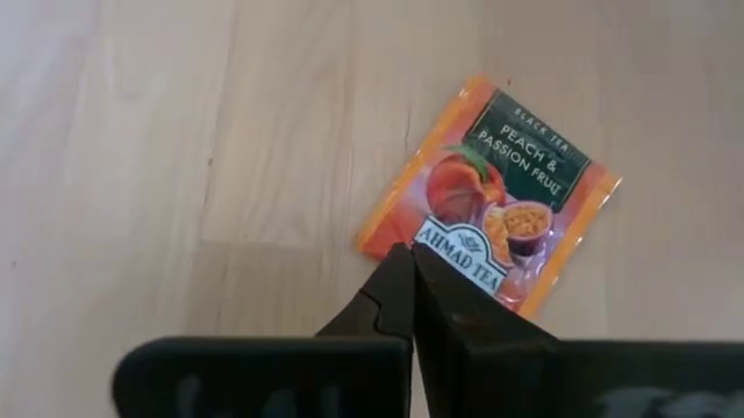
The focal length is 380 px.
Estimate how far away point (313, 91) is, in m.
0.133
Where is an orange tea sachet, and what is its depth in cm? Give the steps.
Position in the image: (500, 193)
Opposite edges: (412, 158), (566, 260)
Size in the image = √((566 − 412)² + (260 − 158)²) = 185 px
Actual size ≈ 6.5 cm
Depth = focal length × actual size ÷ size in the image = 380 × 6.5 ÷ 185 = 13.4 cm
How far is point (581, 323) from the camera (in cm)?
12.9
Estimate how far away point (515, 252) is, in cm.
13.0
